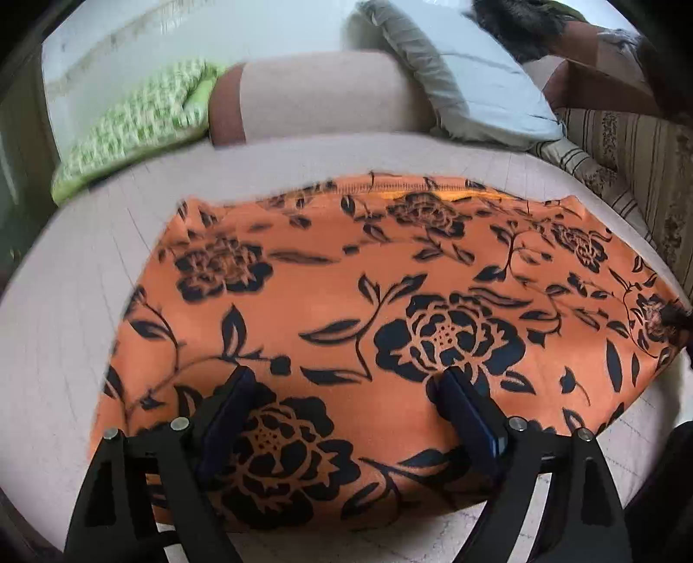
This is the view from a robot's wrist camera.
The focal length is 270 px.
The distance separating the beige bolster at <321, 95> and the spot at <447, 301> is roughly 56.6 centimetres.
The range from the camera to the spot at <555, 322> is 13.4 centimetres.
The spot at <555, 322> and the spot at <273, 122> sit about 62.4 centimetres from each other.
